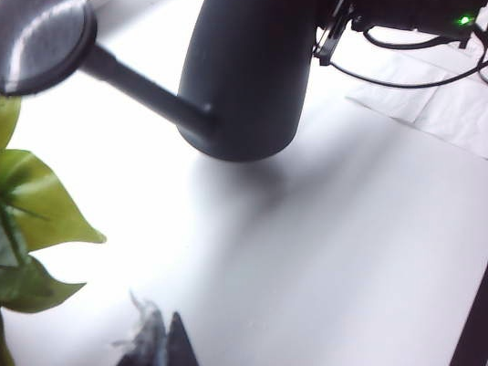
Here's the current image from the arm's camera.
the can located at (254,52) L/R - Right.
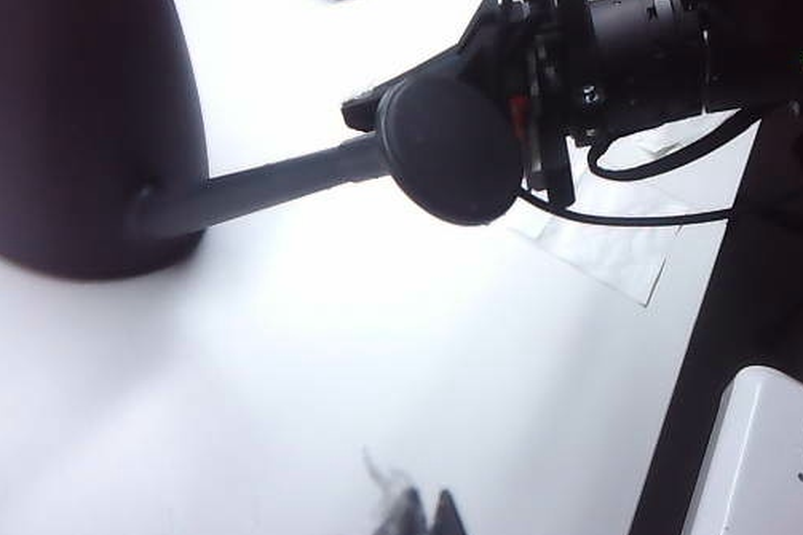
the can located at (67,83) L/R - Left.
